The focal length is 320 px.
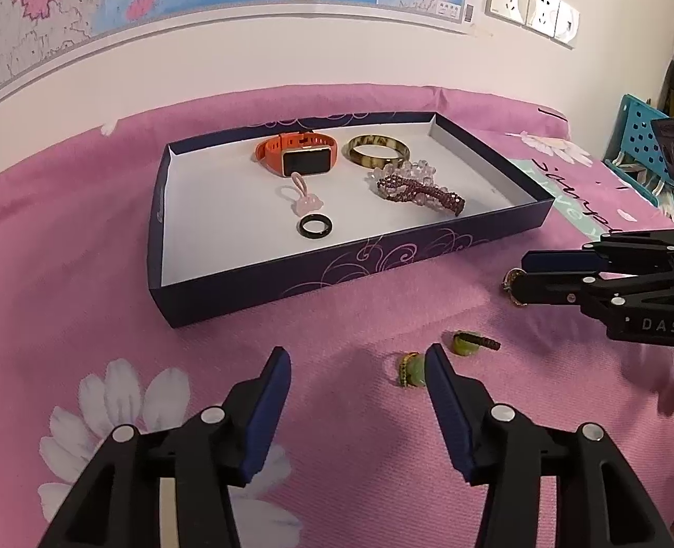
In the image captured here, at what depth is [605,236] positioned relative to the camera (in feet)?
0.527

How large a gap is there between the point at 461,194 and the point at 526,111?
0.364 meters

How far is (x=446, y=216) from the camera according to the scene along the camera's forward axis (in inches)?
9.33

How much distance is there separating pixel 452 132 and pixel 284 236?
0.237 meters

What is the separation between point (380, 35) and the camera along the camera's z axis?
32.4 centimetres

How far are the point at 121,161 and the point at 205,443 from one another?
0.359 m

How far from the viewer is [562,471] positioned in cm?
5.8

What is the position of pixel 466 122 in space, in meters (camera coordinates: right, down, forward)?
(0.194, -0.233, 0.422)

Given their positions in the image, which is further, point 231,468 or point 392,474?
point 392,474

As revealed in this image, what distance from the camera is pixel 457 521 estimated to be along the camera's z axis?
0.320 ft

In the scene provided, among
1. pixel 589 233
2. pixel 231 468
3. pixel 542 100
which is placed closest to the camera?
pixel 231 468

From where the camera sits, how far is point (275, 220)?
0.221 metres

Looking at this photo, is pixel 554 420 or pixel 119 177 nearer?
pixel 554 420

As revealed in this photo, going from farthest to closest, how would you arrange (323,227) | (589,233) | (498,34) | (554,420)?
(498,34) → (589,233) → (323,227) → (554,420)

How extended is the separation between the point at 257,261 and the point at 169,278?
57 mm

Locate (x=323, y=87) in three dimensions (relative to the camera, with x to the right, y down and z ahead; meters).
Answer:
(-0.020, -0.229, 0.347)

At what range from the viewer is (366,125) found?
1.035ft

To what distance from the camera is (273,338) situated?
0.160 meters

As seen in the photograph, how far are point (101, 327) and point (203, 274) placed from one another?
0.248 ft

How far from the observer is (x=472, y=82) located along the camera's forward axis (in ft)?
1.332

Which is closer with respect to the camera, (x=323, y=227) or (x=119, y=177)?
(x=323, y=227)

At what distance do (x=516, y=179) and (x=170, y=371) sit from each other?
307mm

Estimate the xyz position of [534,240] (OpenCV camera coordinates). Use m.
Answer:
(0.162, -0.027, 0.227)
